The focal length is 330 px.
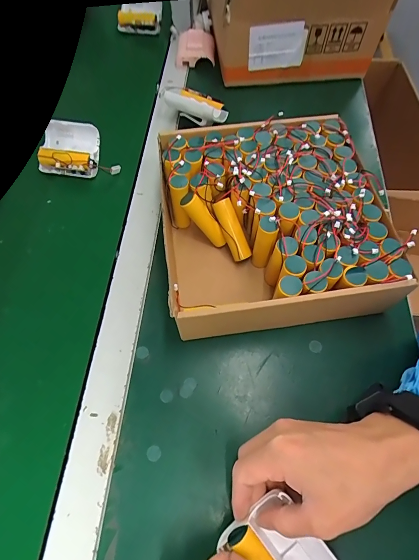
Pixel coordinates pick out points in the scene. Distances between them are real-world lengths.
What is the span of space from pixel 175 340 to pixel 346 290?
0.584 ft

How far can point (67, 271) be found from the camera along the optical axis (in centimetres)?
43.1

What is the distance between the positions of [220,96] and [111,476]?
57.9cm

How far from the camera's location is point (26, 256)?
419 millimetres

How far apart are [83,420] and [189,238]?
9.09 inches

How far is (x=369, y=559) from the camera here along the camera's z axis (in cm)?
26.2

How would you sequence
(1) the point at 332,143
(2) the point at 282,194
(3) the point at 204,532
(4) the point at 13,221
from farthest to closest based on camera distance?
(4) the point at 13,221
(1) the point at 332,143
(2) the point at 282,194
(3) the point at 204,532

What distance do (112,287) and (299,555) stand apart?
0.300 m

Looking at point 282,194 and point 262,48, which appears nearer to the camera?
point 282,194

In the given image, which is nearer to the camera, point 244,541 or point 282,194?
point 244,541

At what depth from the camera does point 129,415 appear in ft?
1.042

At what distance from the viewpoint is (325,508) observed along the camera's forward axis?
217 mm

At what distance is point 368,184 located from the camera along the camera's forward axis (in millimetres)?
352

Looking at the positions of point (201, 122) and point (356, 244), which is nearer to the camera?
point (356, 244)

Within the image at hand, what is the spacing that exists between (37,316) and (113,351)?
134 mm

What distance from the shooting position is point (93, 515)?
279mm

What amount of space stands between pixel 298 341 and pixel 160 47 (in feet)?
2.002

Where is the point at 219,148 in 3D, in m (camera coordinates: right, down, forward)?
(0.012, -0.151, 0.376)

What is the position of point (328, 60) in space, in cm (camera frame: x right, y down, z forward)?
(20.5, -37.7, 56.2)

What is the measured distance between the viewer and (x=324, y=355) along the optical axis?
343 mm

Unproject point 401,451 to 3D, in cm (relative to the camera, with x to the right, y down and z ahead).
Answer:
(13.2, 11.7, 22.4)

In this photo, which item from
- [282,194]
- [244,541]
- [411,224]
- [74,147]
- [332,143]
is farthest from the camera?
[411,224]

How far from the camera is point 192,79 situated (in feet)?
1.875
